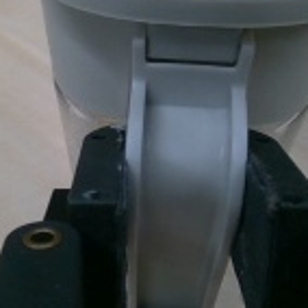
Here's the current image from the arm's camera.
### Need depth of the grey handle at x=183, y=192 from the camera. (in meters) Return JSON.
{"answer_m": 0.088}

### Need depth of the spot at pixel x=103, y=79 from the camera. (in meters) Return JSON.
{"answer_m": 0.095}

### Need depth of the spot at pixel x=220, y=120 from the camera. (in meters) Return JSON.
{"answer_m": 0.087}

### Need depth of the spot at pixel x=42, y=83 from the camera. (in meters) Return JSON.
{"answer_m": 0.212}

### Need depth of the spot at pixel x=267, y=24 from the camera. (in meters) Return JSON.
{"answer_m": 0.075}

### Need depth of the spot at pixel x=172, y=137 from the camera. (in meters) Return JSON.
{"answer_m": 0.087}

